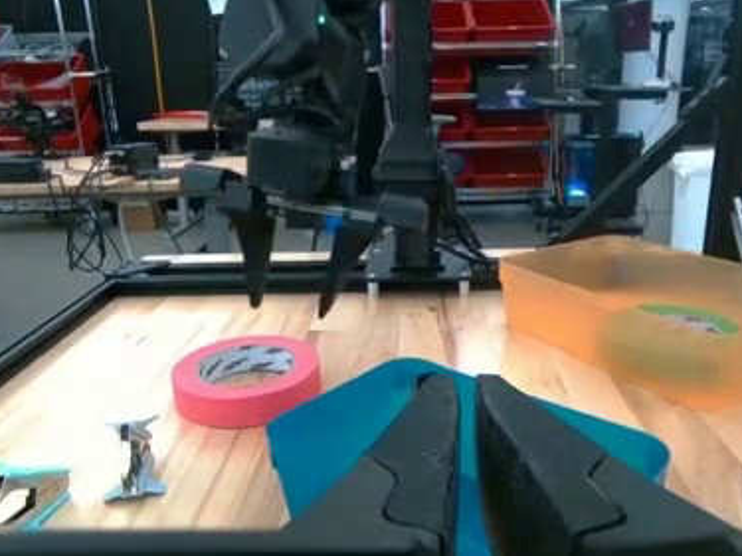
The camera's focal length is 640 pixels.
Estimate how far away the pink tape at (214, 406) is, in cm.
47.7
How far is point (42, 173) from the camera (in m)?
2.034
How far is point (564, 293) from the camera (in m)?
0.575
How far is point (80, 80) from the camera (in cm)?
424.5
